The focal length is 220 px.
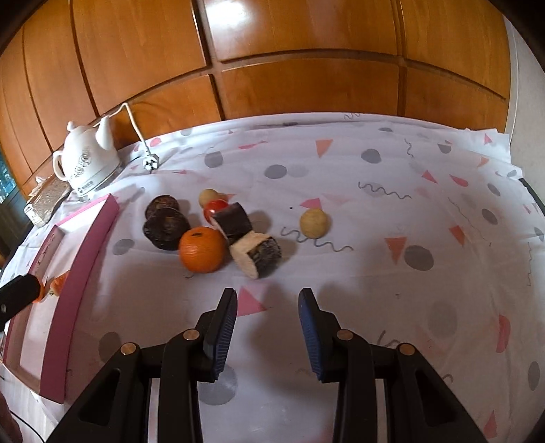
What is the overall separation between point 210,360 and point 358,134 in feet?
1.284

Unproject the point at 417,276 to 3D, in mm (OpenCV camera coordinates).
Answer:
(121, 43, 144)

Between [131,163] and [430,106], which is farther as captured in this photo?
[131,163]

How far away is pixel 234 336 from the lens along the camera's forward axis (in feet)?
0.430

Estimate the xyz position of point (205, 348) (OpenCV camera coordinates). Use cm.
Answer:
(-2.5, 4.7, 6.8)

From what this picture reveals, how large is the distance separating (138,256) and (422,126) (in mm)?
547

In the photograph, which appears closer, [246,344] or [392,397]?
[392,397]

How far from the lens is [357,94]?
0.357 metres

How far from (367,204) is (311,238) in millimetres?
82

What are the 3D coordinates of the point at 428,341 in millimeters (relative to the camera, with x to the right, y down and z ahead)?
(111, 81, 103)

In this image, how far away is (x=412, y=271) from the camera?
14.9cm

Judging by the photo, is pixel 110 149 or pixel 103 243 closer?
pixel 103 243

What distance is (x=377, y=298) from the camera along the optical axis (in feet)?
0.454

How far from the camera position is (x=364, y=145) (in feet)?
0.909

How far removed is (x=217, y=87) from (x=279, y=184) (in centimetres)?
30.2

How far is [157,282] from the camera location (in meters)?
0.170

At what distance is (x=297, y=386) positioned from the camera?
10.0cm

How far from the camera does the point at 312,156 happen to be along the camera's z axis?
0.957ft

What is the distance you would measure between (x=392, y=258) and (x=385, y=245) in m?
0.016

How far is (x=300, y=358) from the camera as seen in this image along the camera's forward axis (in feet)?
0.375

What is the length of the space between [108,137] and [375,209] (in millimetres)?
541

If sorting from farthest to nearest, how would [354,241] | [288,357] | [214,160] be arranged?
[214,160], [354,241], [288,357]

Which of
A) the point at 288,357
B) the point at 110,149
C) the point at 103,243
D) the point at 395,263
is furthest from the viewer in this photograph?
the point at 110,149
